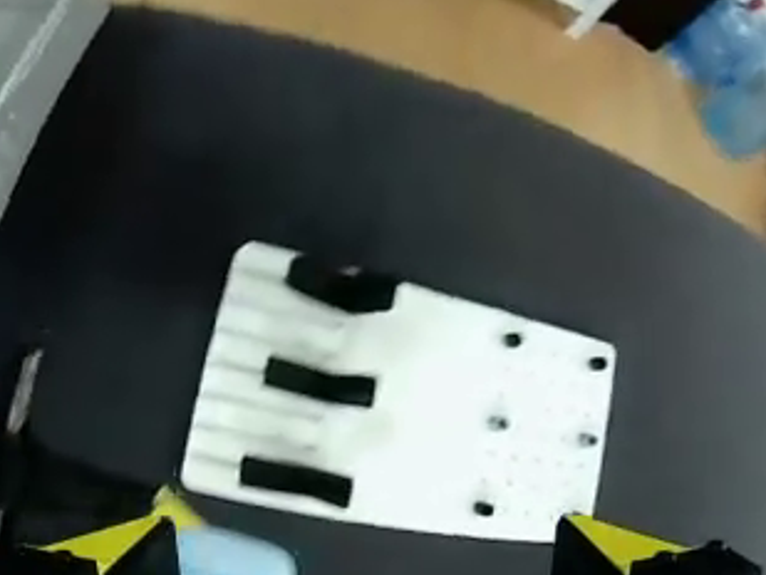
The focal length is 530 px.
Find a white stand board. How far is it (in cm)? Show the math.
Pixel: (477, 442)
Opposite edges: (380, 523), (431, 290)
Size in the image = sqrt((431 - 380)^2 + (523 - 290)^2) = 239 px
Physical size ≈ 16.0 cm
Distance = focal length * physical size / size in the image = 530 * 16.0 / 239 = 35.5 cm
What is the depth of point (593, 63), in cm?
148.1
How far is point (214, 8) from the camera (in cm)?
117.0
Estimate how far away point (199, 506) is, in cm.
30.5
